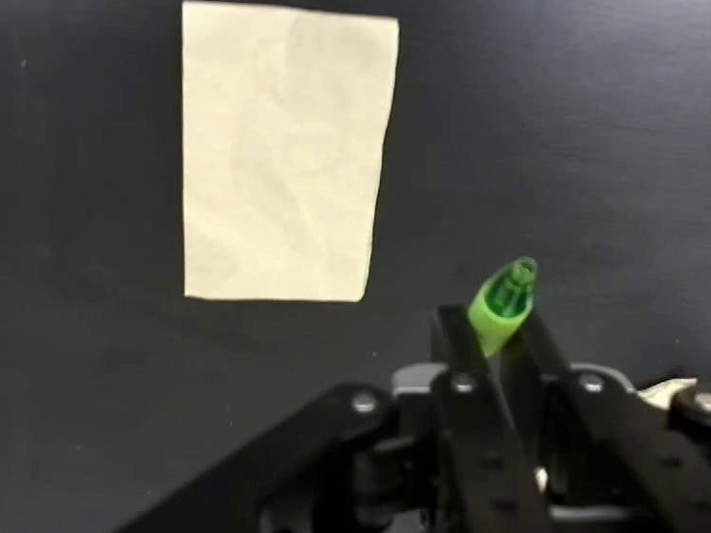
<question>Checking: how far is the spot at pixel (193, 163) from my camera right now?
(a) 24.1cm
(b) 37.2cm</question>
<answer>(b)</answer>
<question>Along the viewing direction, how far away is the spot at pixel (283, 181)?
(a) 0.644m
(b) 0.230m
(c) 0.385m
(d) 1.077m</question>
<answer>(c)</answer>
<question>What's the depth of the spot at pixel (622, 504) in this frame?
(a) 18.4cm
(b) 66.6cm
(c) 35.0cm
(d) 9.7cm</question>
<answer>(d)</answer>
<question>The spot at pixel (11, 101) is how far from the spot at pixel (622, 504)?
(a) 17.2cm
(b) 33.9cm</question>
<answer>(b)</answer>
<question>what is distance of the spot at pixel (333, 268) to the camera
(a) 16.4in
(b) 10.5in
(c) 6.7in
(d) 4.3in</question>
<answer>(a)</answer>
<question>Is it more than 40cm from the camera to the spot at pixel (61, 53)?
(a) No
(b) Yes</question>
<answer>(a)</answer>
